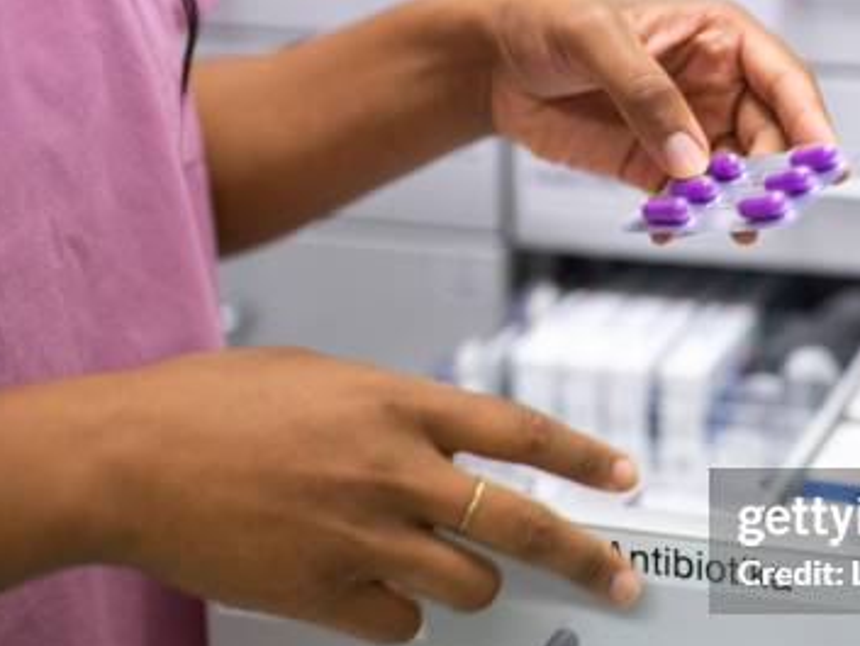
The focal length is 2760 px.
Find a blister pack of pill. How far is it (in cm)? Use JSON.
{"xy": [741, 193], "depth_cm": 96.8}
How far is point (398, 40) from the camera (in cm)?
108.4
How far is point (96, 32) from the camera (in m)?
0.978
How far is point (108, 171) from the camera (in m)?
0.988
